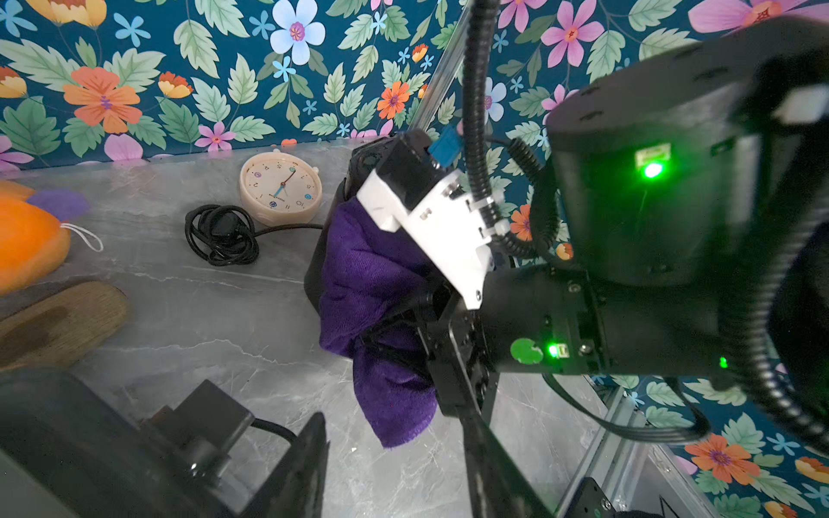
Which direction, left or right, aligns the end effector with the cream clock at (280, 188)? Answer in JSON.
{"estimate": "left"}

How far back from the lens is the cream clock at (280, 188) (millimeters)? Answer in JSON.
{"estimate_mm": 468}

